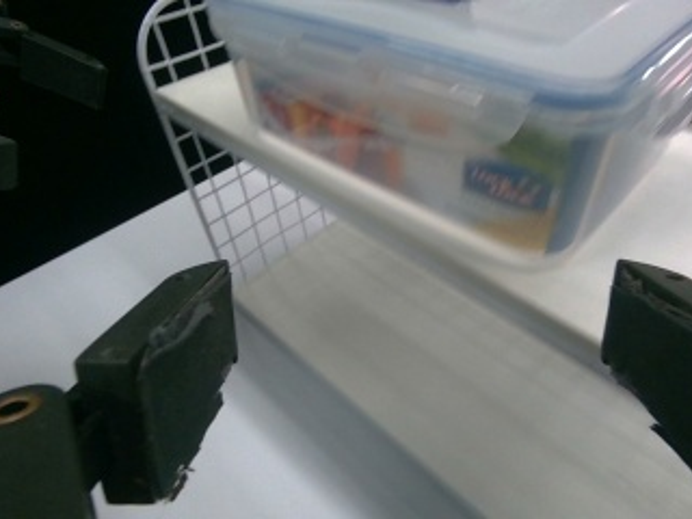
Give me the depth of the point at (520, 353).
35.0 centimetres
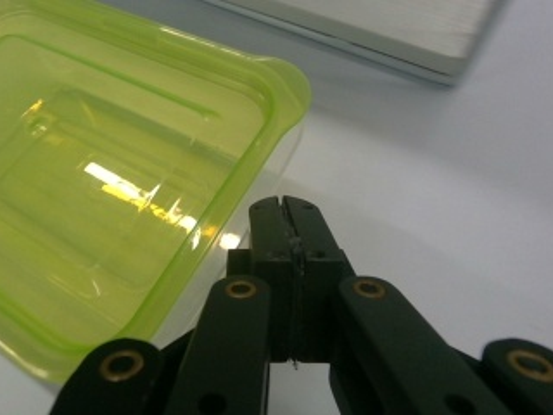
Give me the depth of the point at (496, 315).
13.9 centimetres
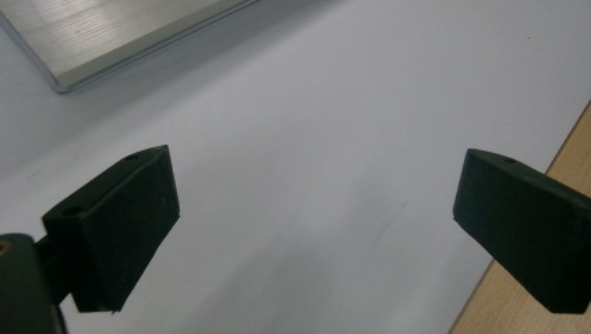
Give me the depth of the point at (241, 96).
20.1 centimetres
